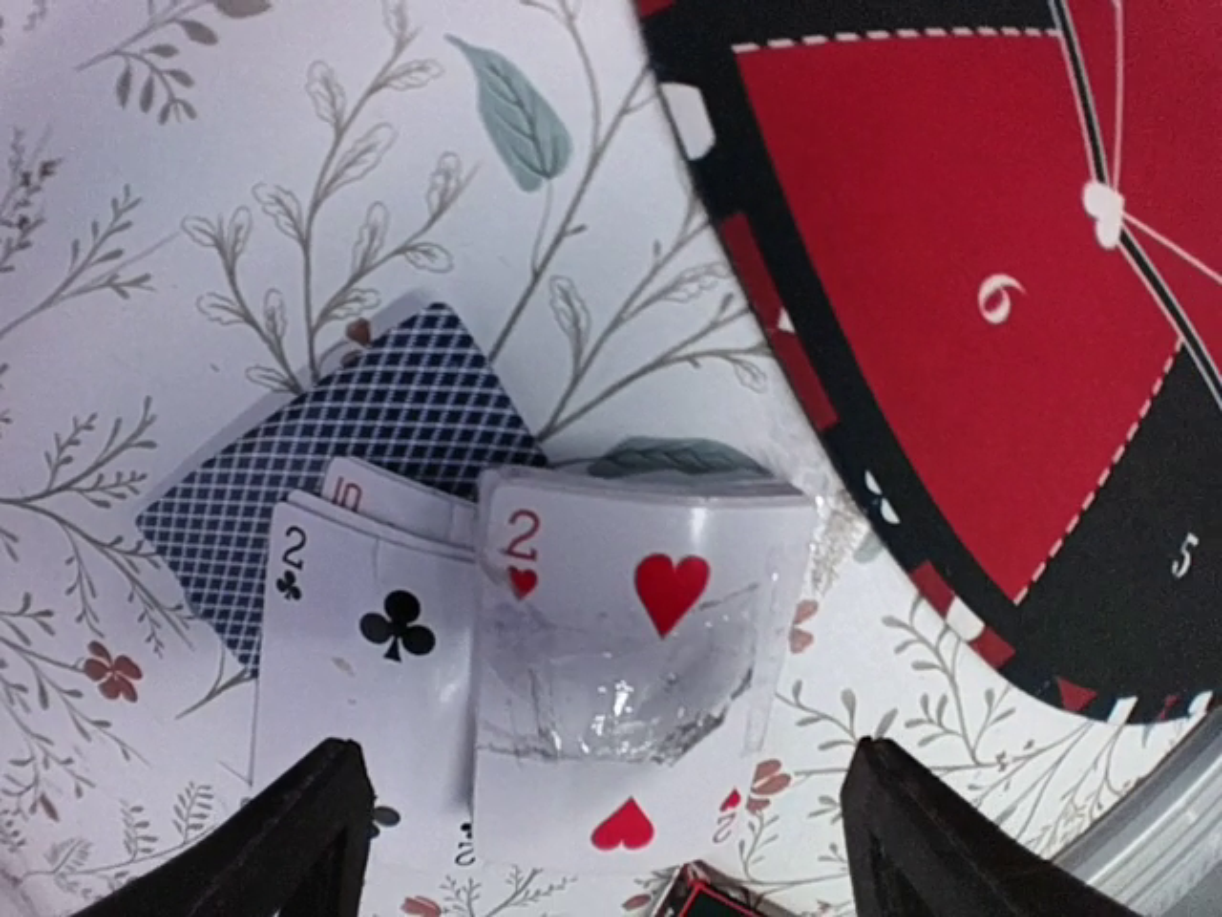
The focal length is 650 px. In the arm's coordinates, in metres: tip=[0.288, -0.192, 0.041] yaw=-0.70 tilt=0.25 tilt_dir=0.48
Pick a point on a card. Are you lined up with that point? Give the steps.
Card: pixel (358, 486)
Spot straight below the gripper: (598, 716)
Error right in the image: about -0.045 m
Error up in the image: about 0.039 m
Image right, in the arm's axes = (cos(yaw), sin(yaw)) = (cos(-0.70), sin(-0.70)) = (0.765, -0.644)
Image up, in the arm's axes = (-sin(yaw), cos(yaw)) = (0.644, 0.765)
Move = error right * image right + error up * image up = -0.045 * (0.765, -0.644) + 0.039 * (0.644, 0.765) = (-0.009, 0.059) m
Target = tip + move = (0.288, -0.192) + (-0.009, 0.059) = (0.279, -0.133) m
Length of the move = sqrt((-0.009)^2 + 0.059^2) = 0.060 m
Lined up (within 0.02 m)? 0.060 >= 0.02, so no
